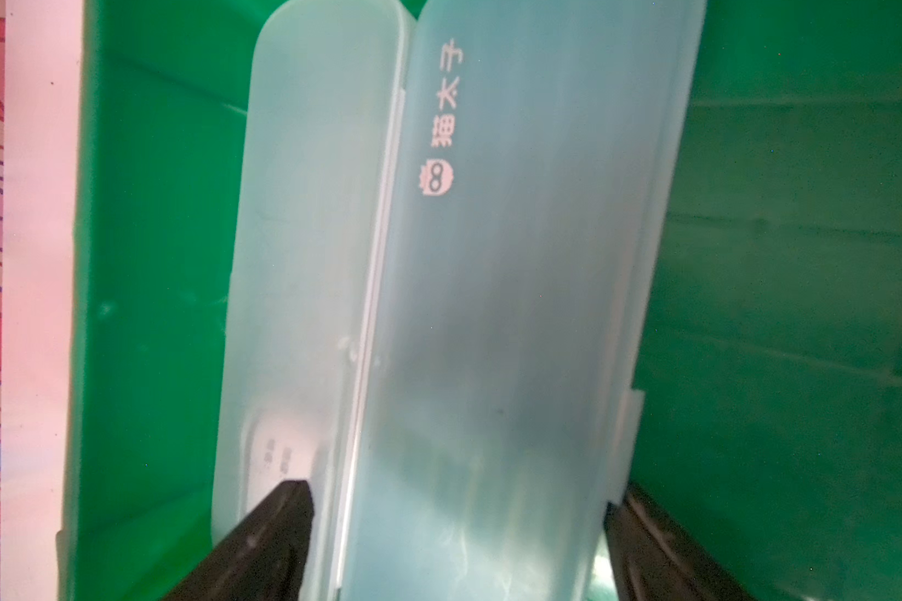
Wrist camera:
Which direction and how far sideways to align the fingertips with the blue pencil case at (x=526, y=251), in m?
right by 0.015
Along the gripper's pointing direction, would the storage box at (x=811, y=251) lie beyond a 0.04 m advance? Return a boolean.
false
how far do I still have to push forward to be even with the blue pencil case at (x=526, y=251)
Report lengths in m. Leave out the unit.
0.035
